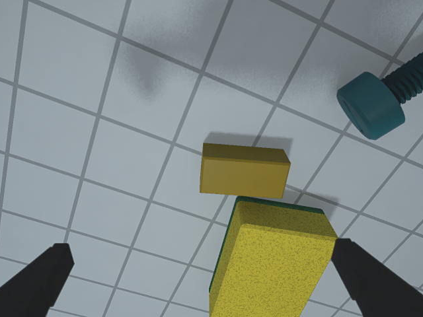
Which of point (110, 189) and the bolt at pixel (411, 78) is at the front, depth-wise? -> the bolt at pixel (411, 78)
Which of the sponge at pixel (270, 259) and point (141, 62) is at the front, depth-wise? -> point (141, 62)
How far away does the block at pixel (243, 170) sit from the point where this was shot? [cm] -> approximately 19.2 cm
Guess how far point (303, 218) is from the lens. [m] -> approximately 0.219 m
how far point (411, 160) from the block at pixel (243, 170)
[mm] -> approximately 130 mm
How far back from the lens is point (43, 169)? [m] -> approximately 0.216 m
